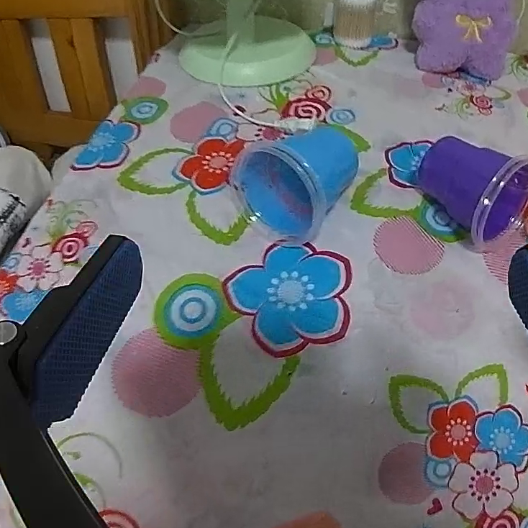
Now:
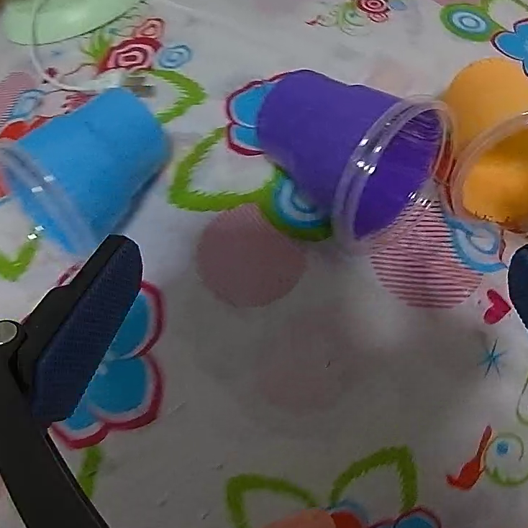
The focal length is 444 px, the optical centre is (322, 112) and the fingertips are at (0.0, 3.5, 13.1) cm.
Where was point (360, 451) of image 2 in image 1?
[474, 365]
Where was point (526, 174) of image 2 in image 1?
out of view
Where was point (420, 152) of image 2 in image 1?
[517, 196]
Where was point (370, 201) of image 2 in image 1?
[490, 221]
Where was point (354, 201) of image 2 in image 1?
[484, 219]
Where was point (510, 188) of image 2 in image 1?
out of view
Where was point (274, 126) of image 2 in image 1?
[435, 167]
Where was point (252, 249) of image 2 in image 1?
[410, 242]
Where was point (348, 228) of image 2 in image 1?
[479, 234]
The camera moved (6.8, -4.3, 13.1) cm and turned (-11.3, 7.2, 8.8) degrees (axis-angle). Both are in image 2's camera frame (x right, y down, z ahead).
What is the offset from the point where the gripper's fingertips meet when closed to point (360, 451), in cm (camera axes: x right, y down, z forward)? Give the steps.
In image 1: (474, 365)
Lens distortion: too large to triangulate
Depth ≈ 14.1 cm
Right of the camera ≈ 1.5 cm
Down from the camera ≈ 13.8 cm
From the fingertips = (right, down, depth) - fingertips = (1.5, 13.8, 14.1) - (0.0, 3.5, 13.1) = (1.5, 10.3, 1.0) cm
If I closed now, would that point be between the fingertips? no
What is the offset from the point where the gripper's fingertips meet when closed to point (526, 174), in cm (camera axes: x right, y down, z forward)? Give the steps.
In image 1: out of view, so can't triangulate
Depth ≈ 22.8 cm
Right of the camera ≈ 11.5 cm
Down from the camera ≈ 3.4 cm
From the fingertips = (right, down, depth) - fingertips = (11.5, 3.4, 22.8) - (0.0, 3.5, 13.1) = (11.5, -0.1, 9.7) cm
If I closed now, would that point be between the fingertips? no
